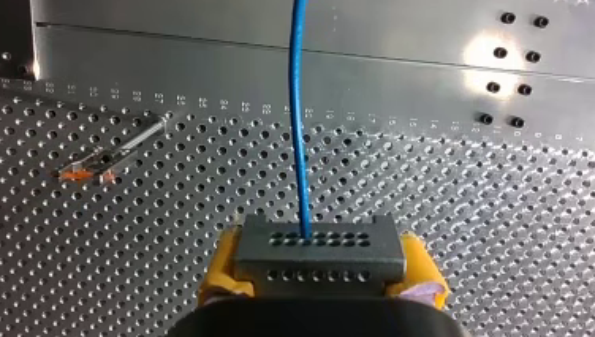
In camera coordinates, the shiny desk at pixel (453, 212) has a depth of 48 cm.
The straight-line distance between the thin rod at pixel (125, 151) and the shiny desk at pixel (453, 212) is 31 cm.
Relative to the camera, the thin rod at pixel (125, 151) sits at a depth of 36 cm.
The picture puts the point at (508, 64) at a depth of 43 cm.
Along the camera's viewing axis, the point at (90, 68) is 44 cm out.
